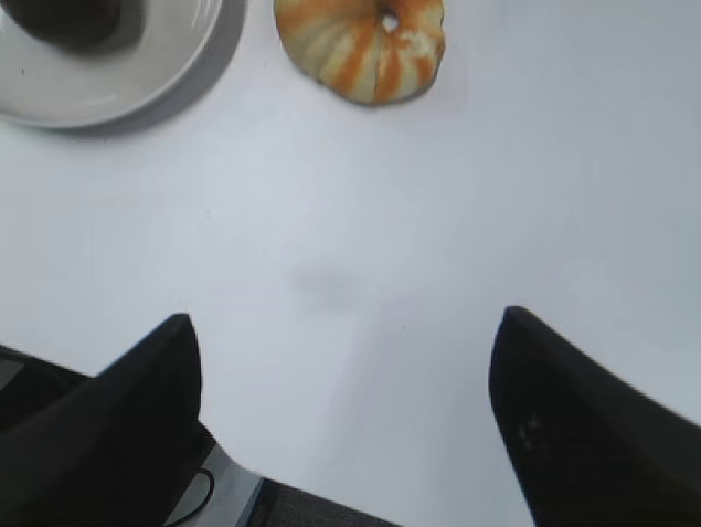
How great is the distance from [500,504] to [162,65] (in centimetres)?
33.6

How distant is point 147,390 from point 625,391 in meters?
0.077

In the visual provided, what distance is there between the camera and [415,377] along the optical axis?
13.30 inches

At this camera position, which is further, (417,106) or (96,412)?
(417,106)

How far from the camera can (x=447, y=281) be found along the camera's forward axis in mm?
338

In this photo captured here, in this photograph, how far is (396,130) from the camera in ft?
1.108

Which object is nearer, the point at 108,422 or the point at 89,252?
the point at 108,422

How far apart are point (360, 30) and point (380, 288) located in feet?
0.494

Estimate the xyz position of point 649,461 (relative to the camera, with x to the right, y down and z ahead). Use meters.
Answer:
(0.037, 0.024, 0.068)

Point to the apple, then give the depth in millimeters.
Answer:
[71, 21], 294 millimeters

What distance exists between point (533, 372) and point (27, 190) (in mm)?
337

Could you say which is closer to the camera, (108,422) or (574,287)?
(108,422)

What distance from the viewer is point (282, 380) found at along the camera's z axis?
1.106 feet

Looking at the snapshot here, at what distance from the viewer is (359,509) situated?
0.337 metres

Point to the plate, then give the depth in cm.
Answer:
[129, 75], 32.7 cm

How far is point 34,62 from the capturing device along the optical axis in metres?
0.327

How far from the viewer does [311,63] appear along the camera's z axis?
310mm

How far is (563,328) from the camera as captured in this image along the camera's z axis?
0.339 meters

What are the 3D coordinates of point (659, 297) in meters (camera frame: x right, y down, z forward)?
(0.193, 0.021, 0.341)
